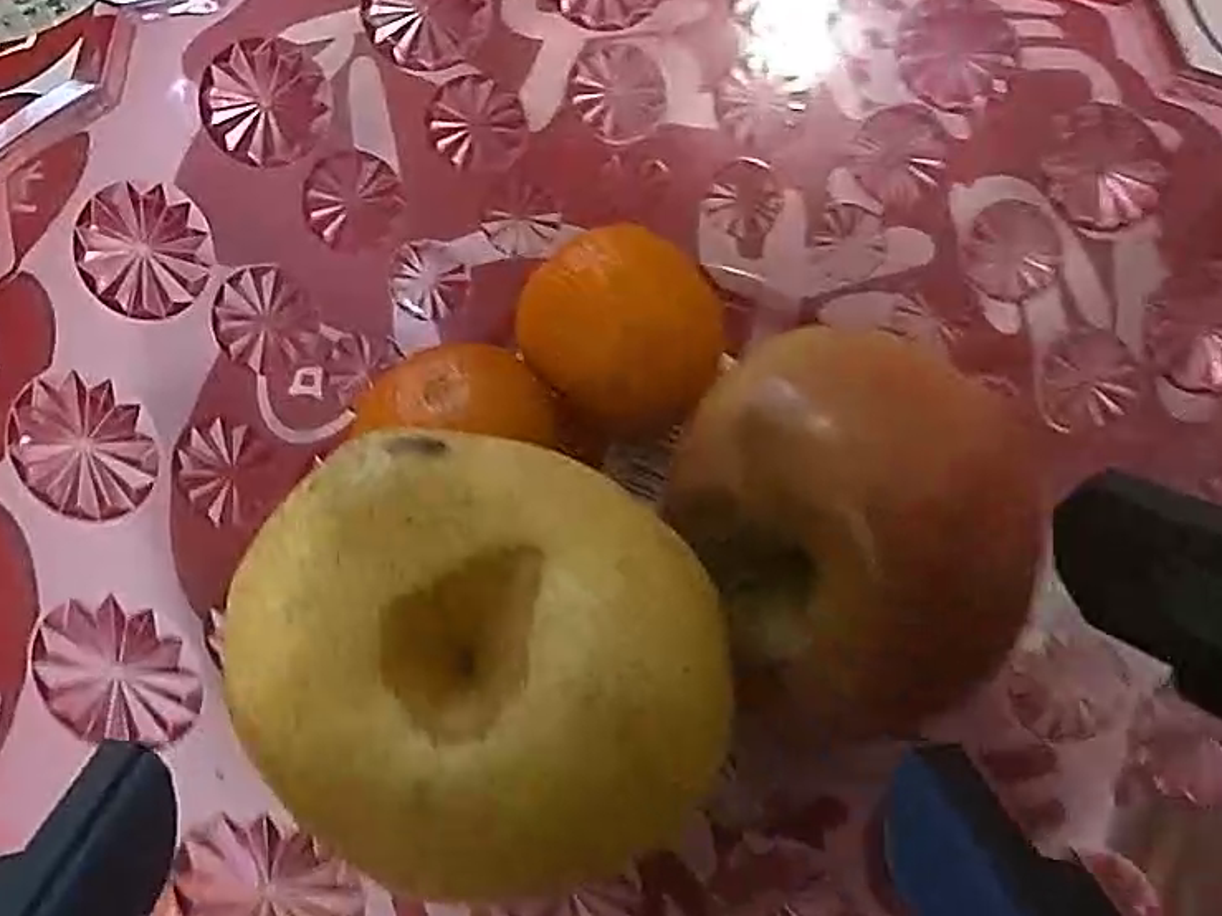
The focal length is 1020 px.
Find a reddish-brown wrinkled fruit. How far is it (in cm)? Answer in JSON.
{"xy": [850, 488], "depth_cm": 13.9}
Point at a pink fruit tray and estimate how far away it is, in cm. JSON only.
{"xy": [298, 167], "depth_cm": 20.6}
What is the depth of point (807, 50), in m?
0.22
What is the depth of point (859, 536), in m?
0.14
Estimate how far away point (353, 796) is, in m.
0.12
